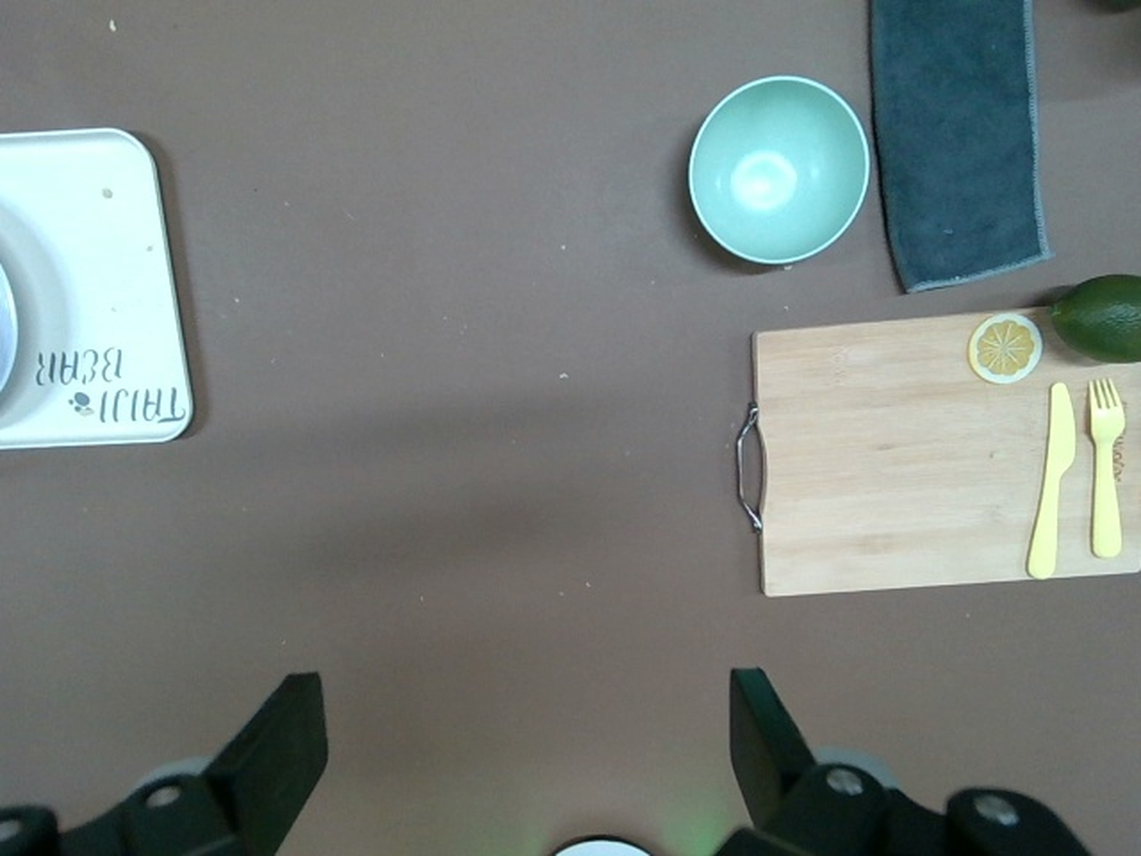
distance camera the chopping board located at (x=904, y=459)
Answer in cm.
approximately 59.1 centimeters
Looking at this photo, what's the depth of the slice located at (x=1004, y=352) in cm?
approximately 56.8 centimeters
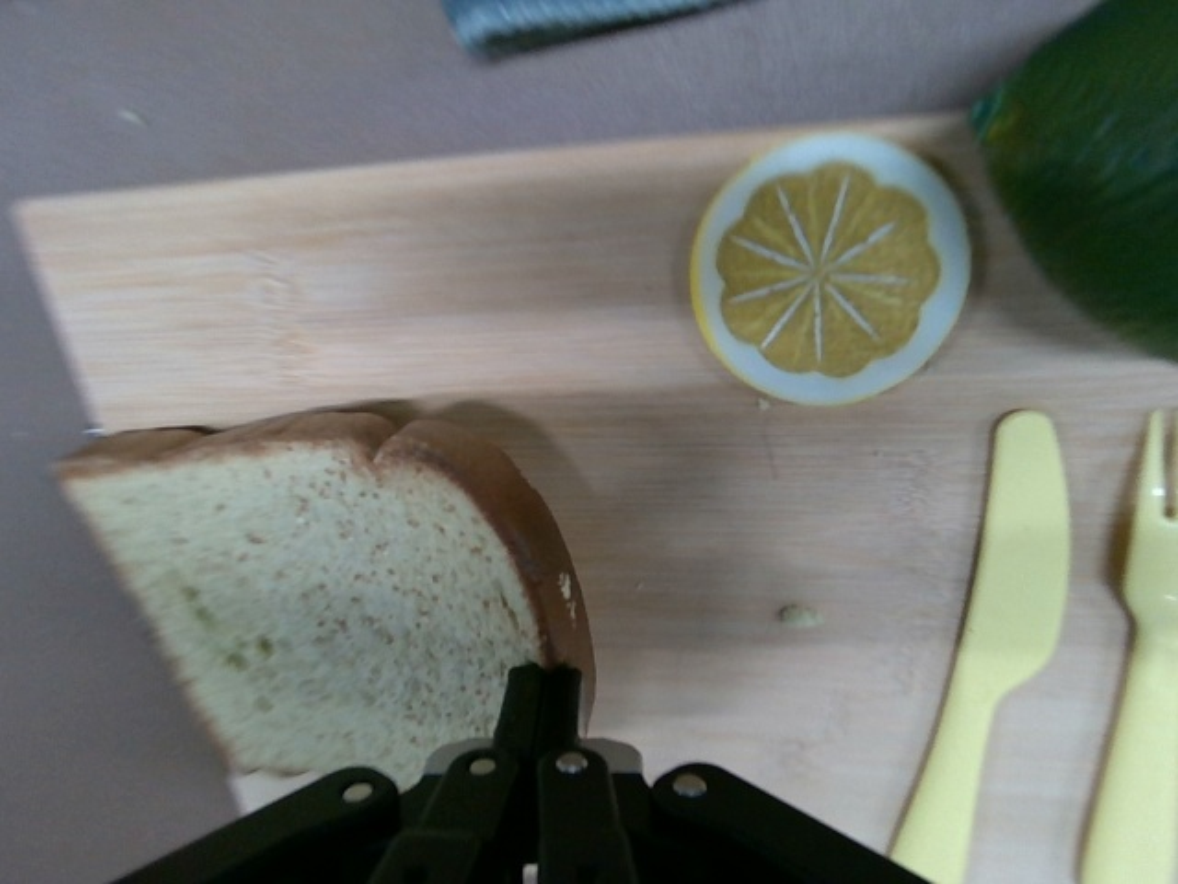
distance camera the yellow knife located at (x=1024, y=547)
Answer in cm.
approximately 17.3 centimeters
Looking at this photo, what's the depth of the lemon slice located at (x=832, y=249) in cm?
approximately 15.2 centimeters
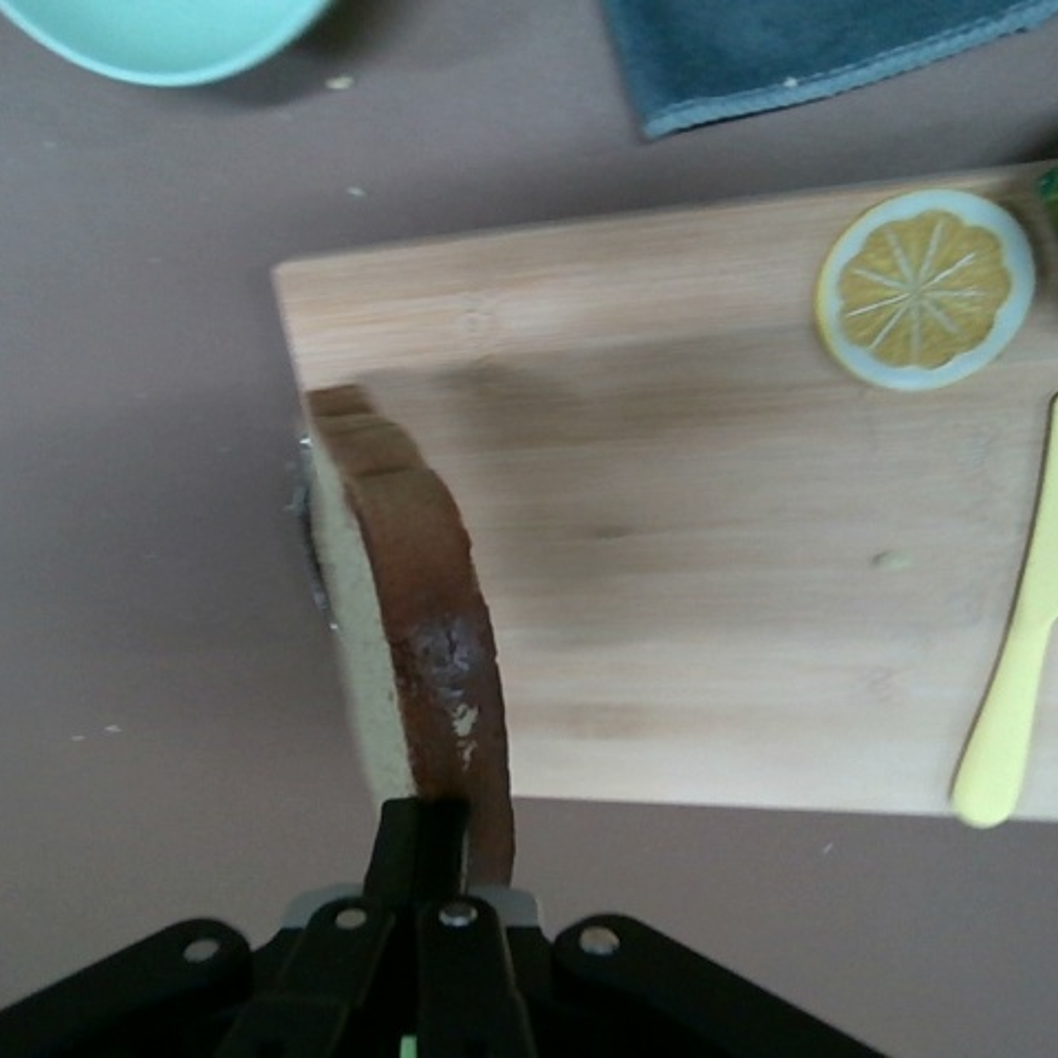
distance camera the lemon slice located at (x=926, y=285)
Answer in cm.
approximately 24.8 centimeters
